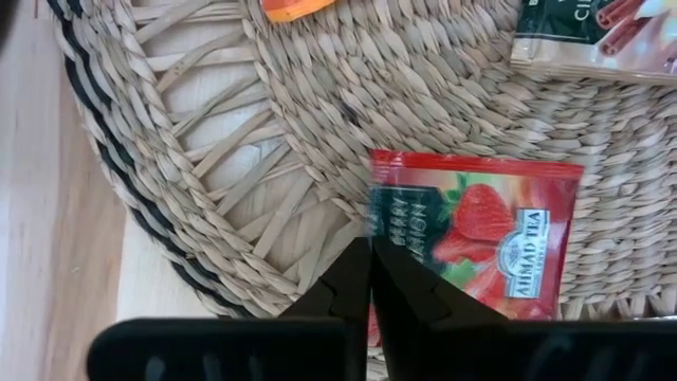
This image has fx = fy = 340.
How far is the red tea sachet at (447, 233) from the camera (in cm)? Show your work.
Real span ≈ 6.8 cm
Edges: (372, 228), (567, 243)
Apparent span = √((567 - 372)² + (243 - 228)²) = 196 px
Depth = focal length × real span / apparent span = 340 × 6.8 / 196 = 11.8 cm
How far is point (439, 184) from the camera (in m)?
0.113
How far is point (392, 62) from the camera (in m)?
0.116
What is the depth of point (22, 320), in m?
0.134
